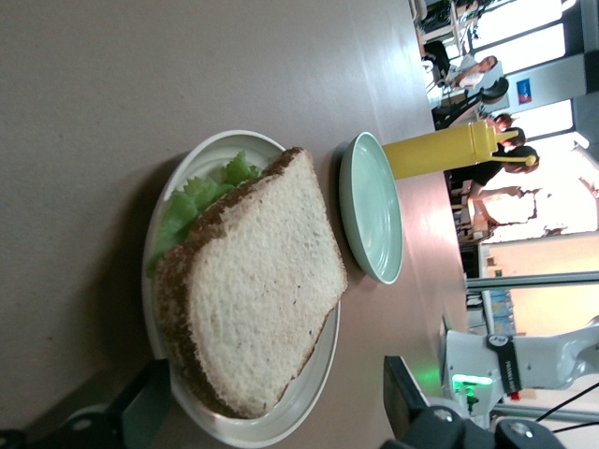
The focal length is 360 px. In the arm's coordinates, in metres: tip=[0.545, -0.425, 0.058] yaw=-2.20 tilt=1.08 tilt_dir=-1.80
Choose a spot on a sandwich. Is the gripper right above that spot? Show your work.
Sandwich: pixel (252, 305)
Spot straight below the gripper: (261, 364)
Offset right in the picture ≈ -0.008 m
Offset up in the picture ≈ 0.028 m
Picture right, in the arm's axes = (cos(yaw), sin(yaw)) = (cos(-2.20), sin(-2.20)) = (-0.589, -0.808)
Picture up, in the arm's axes = (-sin(yaw), cos(yaw)) = (0.808, -0.589)
Move = offset right · picture right + offset up · picture up = -0.008 · (-0.589, -0.808) + 0.028 · (0.808, -0.589) = (0.027, -0.010) m
Goal = tip + move = (0.545, -0.425) + (0.027, -0.010) = (0.572, -0.435) m
Length of the move = √(0.027² + (-0.010)²) = 0.029 m
Lined up (within 0.02 m)? 0.029 ≥ 0.02, so no
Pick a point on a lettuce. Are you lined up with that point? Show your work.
Lettuce: pixel (196, 201)
Spot straight below the gripper: (261, 364)
Offset right in the picture ≈ -0.023 m
Offset up in the picture ≈ 0.080 m
Picture right, in the arm's axes = (cos(yaw), sin(yaw)) = (cos(-2.20), sin(-2.20)) = (-0.589, -0.808)
Picture up, in the arm's axes = (-sin(yaw), cos(yaw)) = (0.808, -0.589)
Move = offset right · picture right + offset up · picture up = -0.023 · (-0.589, -0.808) + 0.080 · (0.808, -0.589) = (0.078, -0.029) m
Goal = tip + move = (0.545, -0.425) + (0.078, -0.029) = (0.623, -0.454) m
Length of the move = √(0.078² + (-0.029)²) = 0.083 m
Lined up (within 0.02 m)? 0.083 ≥ 0.02, so no
